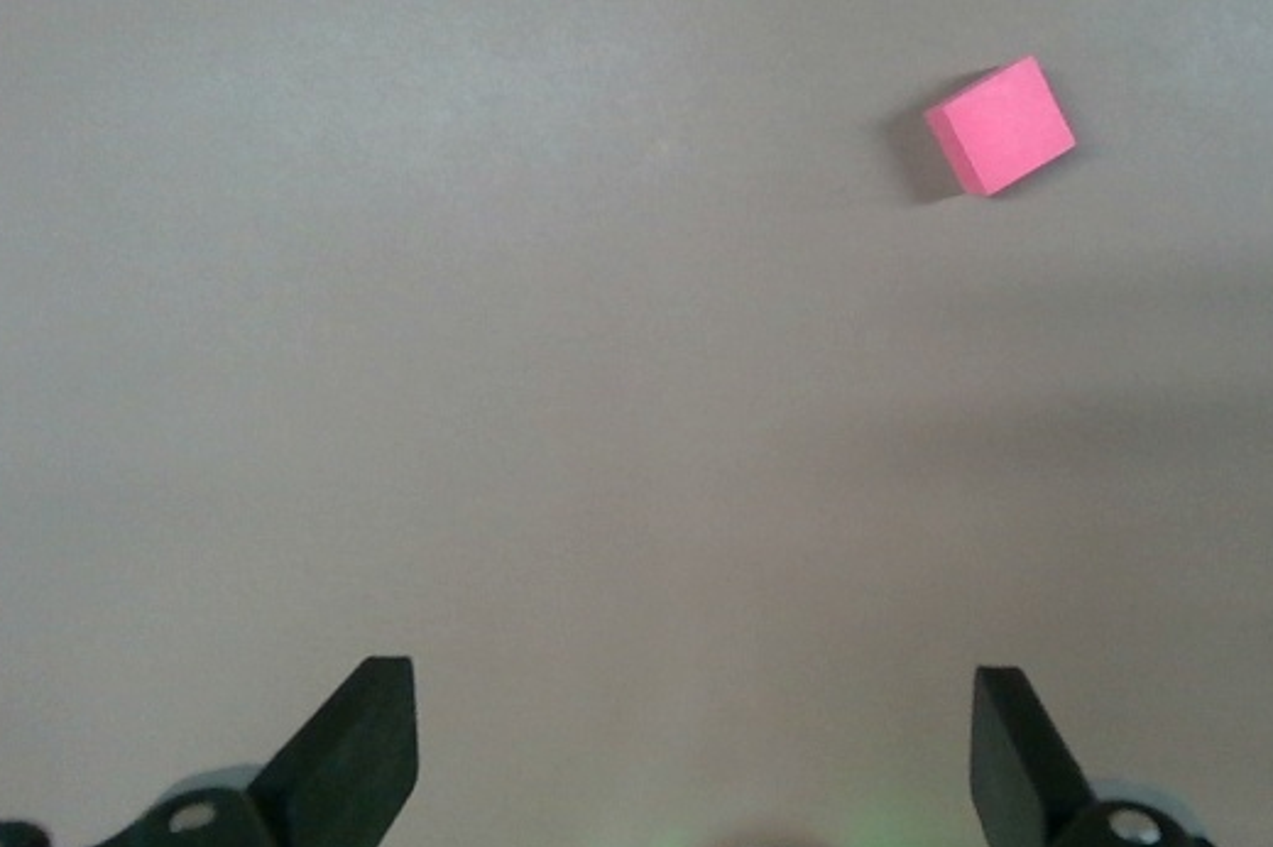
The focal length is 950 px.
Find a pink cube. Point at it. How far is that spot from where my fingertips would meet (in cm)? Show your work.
Where the fingertips would meet: pixel (694, 719), depth: about 16.4 cm
Pink cube: pixel (1000, 128), depth: about 55.0 cm
Ahead = object depth - fingertip depth = 55.0 - 16.4 = 38.6 cm
Right of the fingertips: about 15.3 cm
Down from the fingertips: about -19.7 cm
Distance = sqrt(ahead^2 + right^2 + down^2) = sqrt(38.6^2 + 15.3^2 + (-19.7)^2) = 46.0 cm
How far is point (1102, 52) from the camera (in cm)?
59.9
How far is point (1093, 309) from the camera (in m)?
0.630
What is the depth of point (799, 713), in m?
0.688
